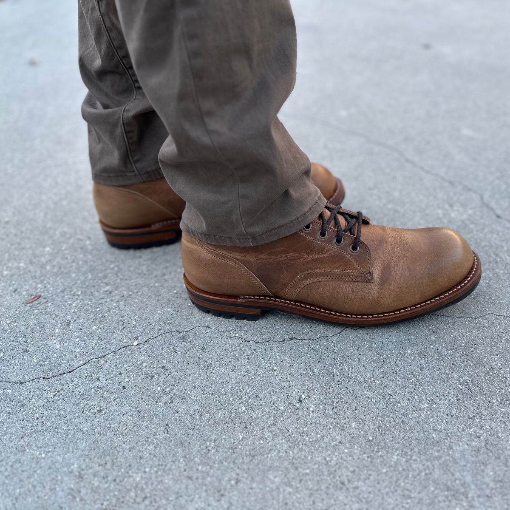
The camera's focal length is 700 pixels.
the pant cuff located at (266, 234) to the leather midsole located at (337, 315) straight line	0.12m
measured depth of the leather midsole located at (337, 315)	0.73m
farther from lens, point (218, 194) or point (91, 242)	point (91, 242)
